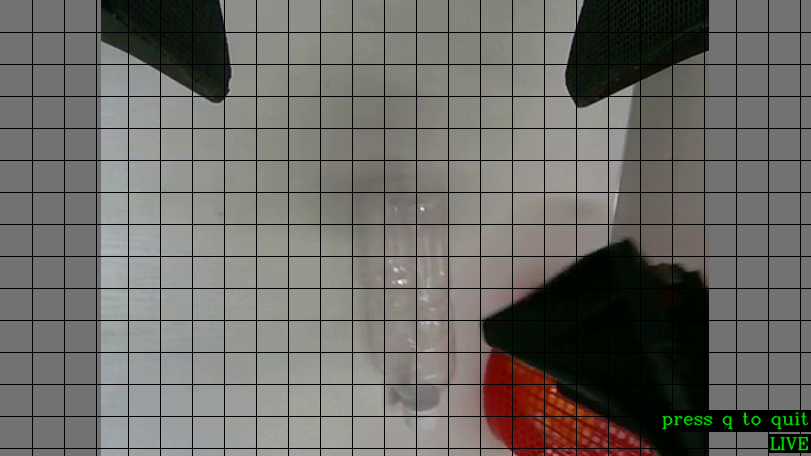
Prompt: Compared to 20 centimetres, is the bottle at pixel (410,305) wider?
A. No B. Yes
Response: A

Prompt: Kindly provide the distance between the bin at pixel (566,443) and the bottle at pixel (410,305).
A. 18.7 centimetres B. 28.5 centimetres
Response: A

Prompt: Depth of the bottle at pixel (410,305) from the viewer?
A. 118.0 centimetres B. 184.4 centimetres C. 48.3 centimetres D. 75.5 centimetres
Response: C

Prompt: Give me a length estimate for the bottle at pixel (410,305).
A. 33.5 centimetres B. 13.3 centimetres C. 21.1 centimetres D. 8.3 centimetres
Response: C

